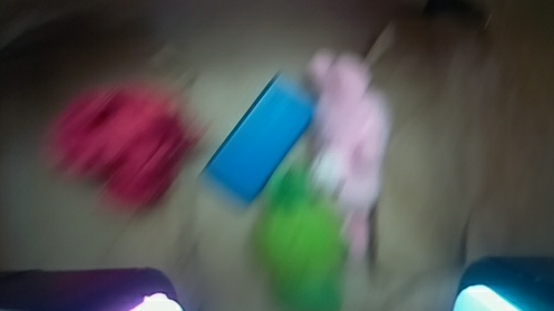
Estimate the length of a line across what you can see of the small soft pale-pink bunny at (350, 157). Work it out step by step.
True size: about 11.6 cm
Opposite edges: (348, 55), (353, 255)
Size in the image = sqrt((353 - 348)^2 + (255 - 55)^2) = 200 px
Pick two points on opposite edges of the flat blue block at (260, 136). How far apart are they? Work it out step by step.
True size: about 3.0 cm
Opposite edges: (239, 121), (286, 156)
Size in the image = sqrt((286 - 239)^2 + (156 - 121)^2) = 59 px
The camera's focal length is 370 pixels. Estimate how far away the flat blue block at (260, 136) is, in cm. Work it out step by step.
Distance = focal length * true size / size in the image = 370 * 3.0 / 59 = 18.8 cm
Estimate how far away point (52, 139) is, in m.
0.193
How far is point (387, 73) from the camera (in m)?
0.218
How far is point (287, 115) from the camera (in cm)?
19.6
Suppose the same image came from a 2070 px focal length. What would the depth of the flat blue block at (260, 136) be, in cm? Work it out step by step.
Distance = focal length * true size / size in the image = 2070 * 3.0 / 59 = 105.3 cm
